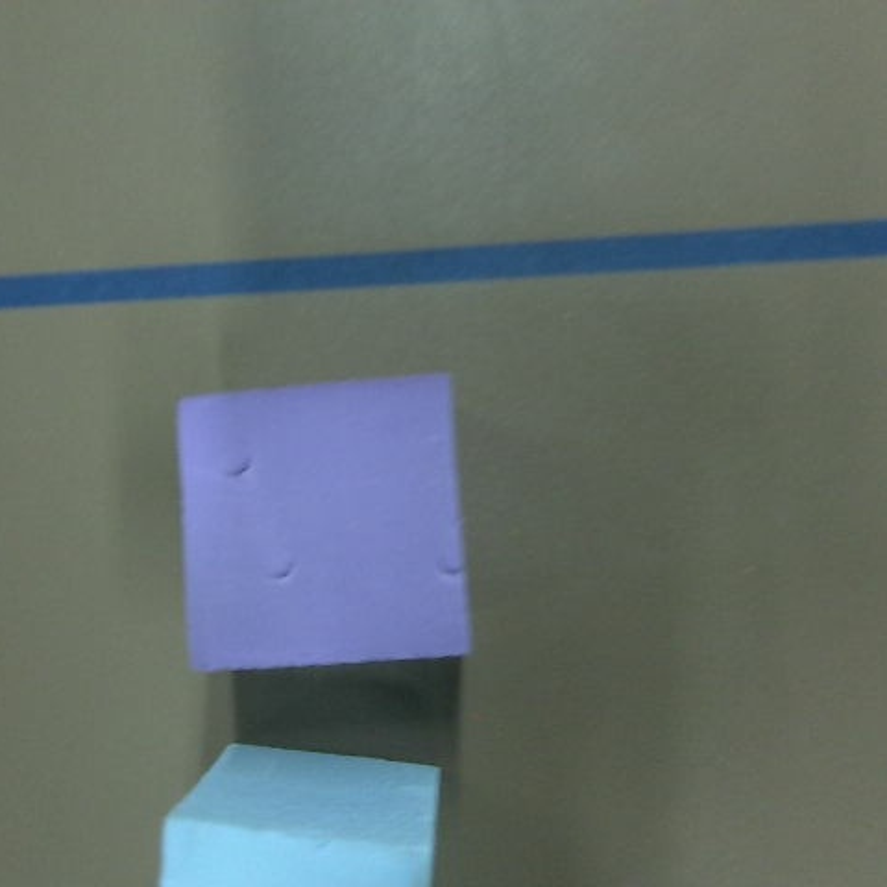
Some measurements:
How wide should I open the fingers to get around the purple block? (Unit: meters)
Something like 0.060 meters.
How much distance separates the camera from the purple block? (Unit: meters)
It's 0.185 meters away.
